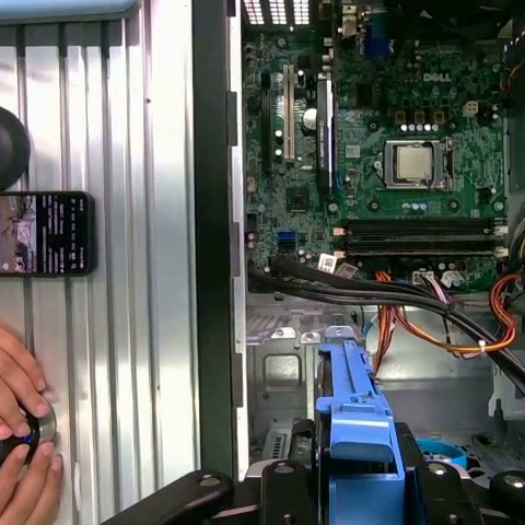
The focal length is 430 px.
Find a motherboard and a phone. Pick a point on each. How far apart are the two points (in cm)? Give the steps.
Motherboard: pixel (374, 133), depth: about 40.3 cm
Phone: pixel (34, 234), depth: about 39.8 cm
Gap in the image plane: about 33.0 cm
Depth gap = 40.3 - 39.8 = 0.5 cm
Straight-line distance = sqrt(gap in the image plane^2 + depth gap^2) = sqrt(33.0^2 + 0.5^2) = 33.0 cm
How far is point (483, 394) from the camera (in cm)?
42.6
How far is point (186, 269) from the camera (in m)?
0.416
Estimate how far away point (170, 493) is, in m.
0.096
